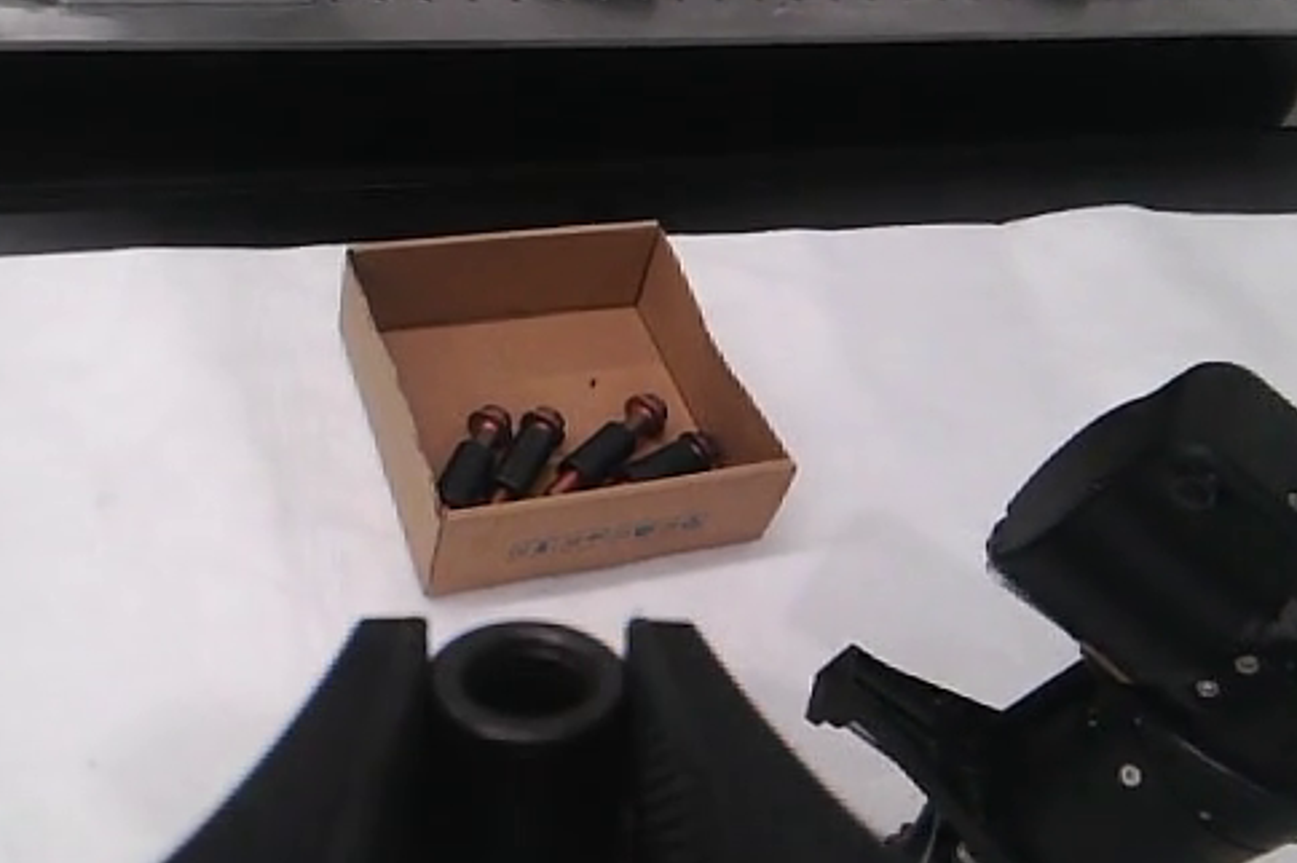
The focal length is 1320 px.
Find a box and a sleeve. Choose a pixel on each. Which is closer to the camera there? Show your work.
Box: at (593, 537), depth ≈ 51.6 cm
Sleeve: at (526, 848), depth ≈ 10.5 cm
Comparison: 10.5 < 51.6
Answer: sleeve
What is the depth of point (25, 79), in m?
0.632
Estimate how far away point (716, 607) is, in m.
0.536
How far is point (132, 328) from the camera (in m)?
0.579
